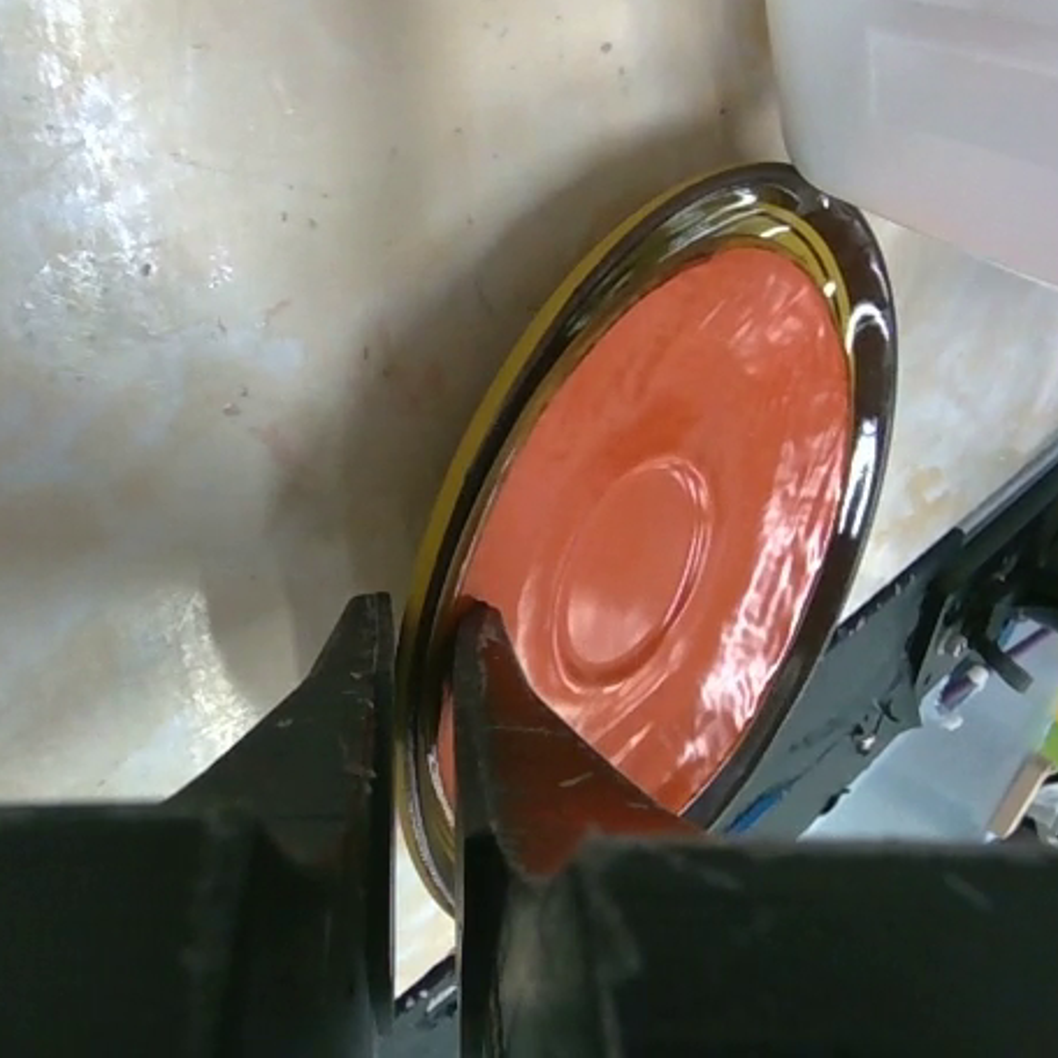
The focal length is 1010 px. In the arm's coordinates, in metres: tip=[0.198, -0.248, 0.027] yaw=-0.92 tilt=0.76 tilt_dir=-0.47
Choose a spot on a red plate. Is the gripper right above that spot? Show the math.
Red plate: at (653, 525)
Where the gripper would land: (345, 573)
Error right in the image ≈ 0.055 m
Error up in the image ≈ -0.005 m (measured parallel to the ground, though from here the point appears above the landing spot)
Image right, in the arm's axes = (cos(yaw), sin(yaw)) = (cos(-0.92), sin(-0.92)) = (0.606, -0.796)
Image up, in the arm's axes = (-sin(yaw), cos(yaw)) = (0.796, 0.606)
Move = error right × image right + error up × image up = 0.055 × (0.606, -0.796) + (-0.005) × (0.796, 0.606) = (0.029, -0.047) m
Target = tip + move = (0.198, -0.248) + (0.029, -0.047) = (0.227, -0.295) m
Distance to move = √(0.029² + (-0.047)²) = 0.055 m
Lined up (within 0.02 m)? 0.055 ≥ 0.02, so no
